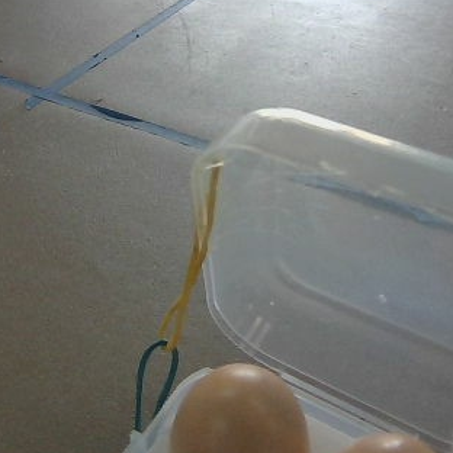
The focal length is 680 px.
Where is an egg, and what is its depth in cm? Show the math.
Location: (238, 440)
Edges: (172, 427), (305, 427)
Apparent span = 305 − 172 = 133 px
True span ≈ 3.9 cm
Distance = focal length × true span / apparent span = 680 × 3.9 / 133 = 19.9 cm
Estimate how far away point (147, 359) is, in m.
0.277
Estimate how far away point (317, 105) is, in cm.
46.1
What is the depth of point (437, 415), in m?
0.254
